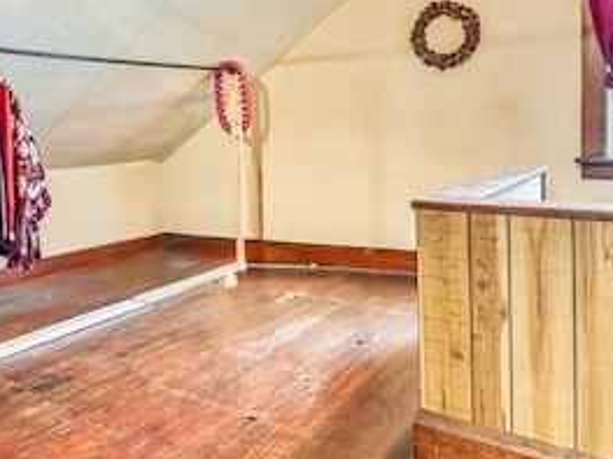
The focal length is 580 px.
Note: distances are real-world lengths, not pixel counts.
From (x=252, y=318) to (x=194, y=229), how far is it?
2.05 meters

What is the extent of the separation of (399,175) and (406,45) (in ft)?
3.09

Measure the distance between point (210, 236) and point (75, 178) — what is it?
1.34 meters

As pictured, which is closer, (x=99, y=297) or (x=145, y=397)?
(x=145, y=397)

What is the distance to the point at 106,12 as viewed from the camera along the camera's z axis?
2903 millimetres

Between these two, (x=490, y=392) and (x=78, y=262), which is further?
(x=78, y=262)

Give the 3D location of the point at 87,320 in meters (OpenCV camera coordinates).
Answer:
(-1.19, 0.47, 3.07)

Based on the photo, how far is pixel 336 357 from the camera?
2.89m

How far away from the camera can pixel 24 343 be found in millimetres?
2710

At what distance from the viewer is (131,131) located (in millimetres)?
4381

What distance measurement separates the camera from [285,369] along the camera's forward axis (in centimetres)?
273

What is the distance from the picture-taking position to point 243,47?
13.6 ft

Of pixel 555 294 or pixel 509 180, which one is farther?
pixel 509 180

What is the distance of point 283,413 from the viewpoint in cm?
234

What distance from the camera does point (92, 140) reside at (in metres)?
4.13

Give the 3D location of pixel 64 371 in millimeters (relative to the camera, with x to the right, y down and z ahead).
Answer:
(-1088, 617, 2551)

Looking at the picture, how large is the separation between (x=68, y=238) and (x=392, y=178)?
251 centimetres

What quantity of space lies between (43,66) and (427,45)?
262 cm

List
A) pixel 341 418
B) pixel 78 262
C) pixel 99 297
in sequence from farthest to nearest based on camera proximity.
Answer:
pixel 78 262, pixel 99 297, pixel 341 418

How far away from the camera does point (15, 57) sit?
2787 mm

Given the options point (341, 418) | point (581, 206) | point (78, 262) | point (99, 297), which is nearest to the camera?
point (581, 206)

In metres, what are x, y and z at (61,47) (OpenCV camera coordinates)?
(-1.37, -1.01, 2.96)

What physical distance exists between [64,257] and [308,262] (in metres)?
1.90
